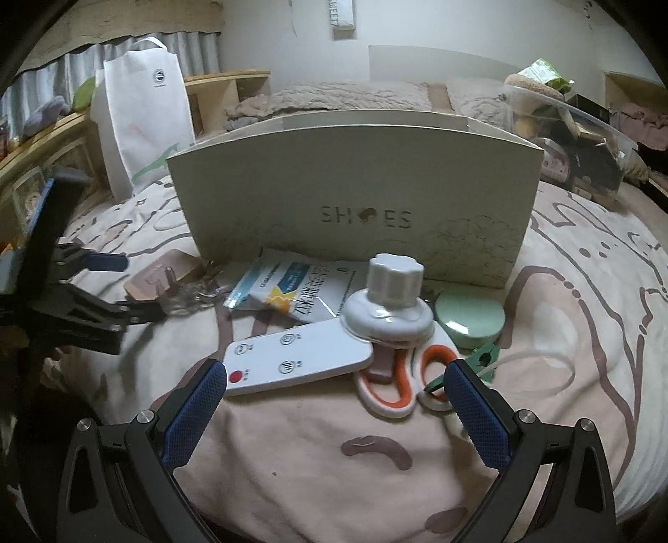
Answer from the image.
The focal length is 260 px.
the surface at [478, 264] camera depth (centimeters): 17
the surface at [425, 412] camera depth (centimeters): 11
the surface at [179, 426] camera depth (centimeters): 6
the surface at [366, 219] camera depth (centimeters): 18
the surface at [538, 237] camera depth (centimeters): 23
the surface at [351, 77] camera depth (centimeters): 100
